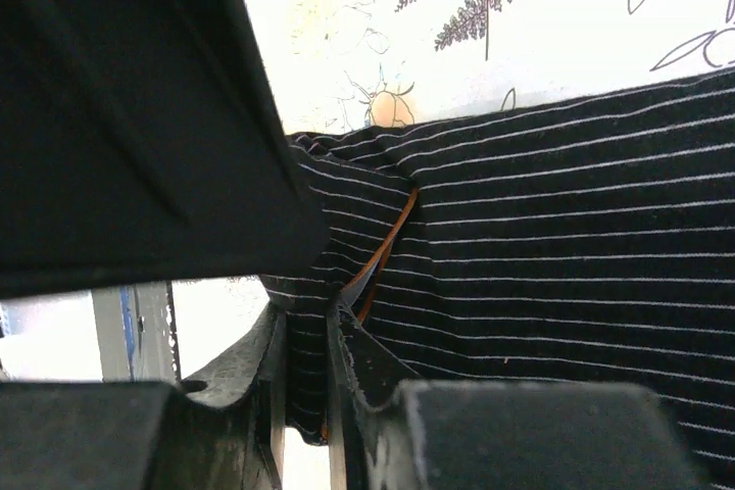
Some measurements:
Is the pinstriped fabric near column 559, row 276 left or right of the robot hand?
Answer:
right
Work out how far the pinstriped fabric near column 559, row 276 is from the camera's viewpoint.
Answer:
4.1 inches
